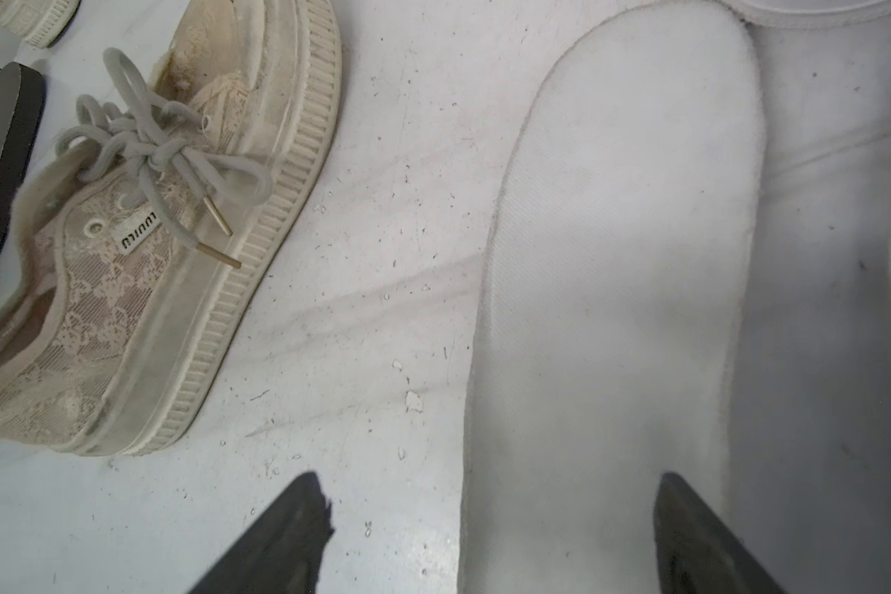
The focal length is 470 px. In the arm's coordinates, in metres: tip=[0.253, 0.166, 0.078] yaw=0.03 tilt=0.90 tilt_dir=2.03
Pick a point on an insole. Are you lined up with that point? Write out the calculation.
Insole: at (620, 240)
Spot straight below the gripper: (583, 465)
Error right in the image ~ 0.019 m
Error up in the image ~ 0.064 m
Image right, in the arm's axes = (cos(yaw), sin(yaw)) = (cos(0.03), sin(0.03)) = (1.000, 0.030)
Image up, in the arm's axes = (-sin(yaw), cos(yaw)) = (-0.030, 1.000)
Move = error right * image right + error up * image up = 0.019 * (1.000, 0.030) + 0.064 * (-0.030, 1.000) = (0.017, 0.065) m
Goal = tip + move = (0.253, 0.166) + (0.017, 0.065) = (0.270, 0.231) m
Distance to move = sqrt(0.017**2 + 0.065**2) = 0.067 m
Lined up (within 0.02 m)? 0.067 >= 0.02, so no
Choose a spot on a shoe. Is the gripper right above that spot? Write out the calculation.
Shoe: at (148, 240)
Spot straight below the gripper: (583, 465)
Error right in the image ~ -0.177 m
Error up in the image ~ 0.079 m
Image right, in the arm's axes = (cos(yaw), sin(yaw)) = (cos(0.03), sin(0.03)) = (1.000, 0.030)
Image up, in the arm's axes = (-sin(yaw), cos(yaw)) = (-0.030, 1.000)
Move = error right * image right + error up * image up = -0.177 * (1.000, 0.030) + 0.079 * (-0.030, 1.000) = (-0.179, 0.074) m
Goal = tip + move = (0.253, 0.166) + (-0.179, 0.074) = (0.074, 0.240) m
Distance to move = sqrt((-0.179)**2 + 0.074**2) = 0.194 m
Lined up (within 0.02 m)? 0.194 >= 0.02, so no
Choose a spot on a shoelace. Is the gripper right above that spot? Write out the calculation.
Shoelace: at (130, 133)
Spot straight below the gripper: (583, 465)
Error right in the image ~ -0.175 m
Error up in the image ~ 0.119 m
Image right, in the arm's axes = (cos(yaw), sin(yaw)) = (cos(0.03), sin(0.03)) = (1.000, 0.030)
Image up, in the arm's axes = (-sin(yaw), cos(yaw)) = (-0.030, 1.000)
Move = error right * image right + error up * image up = -0.175 * (1.000, 0.030) + 0.119 * (-0.030, 1.000) = (-0.179, 0.114) m
Goal = tip + move = (0.253, 0.166) + (-0.179, 0.114) = (0.074, 0.280) m
Distance to move = sqrt((-0.179)**2 + 0.114**2) = 0.212 m
Lined up (within 0.02 m)? 0.212 >= 0.02, so no
